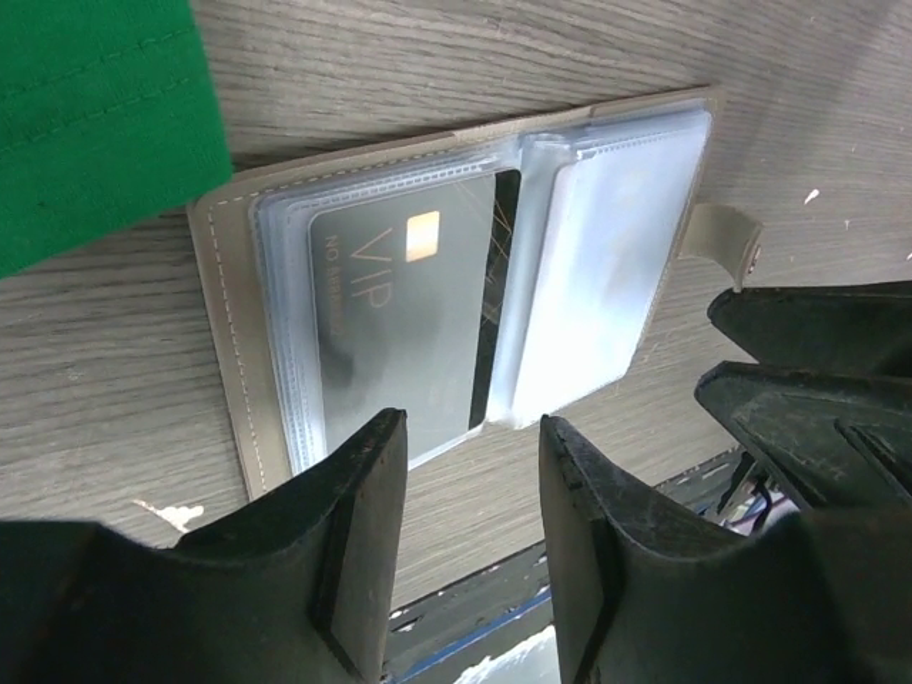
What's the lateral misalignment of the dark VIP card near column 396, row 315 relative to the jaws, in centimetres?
1.7 left

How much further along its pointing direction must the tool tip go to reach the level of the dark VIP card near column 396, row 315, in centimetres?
1.6

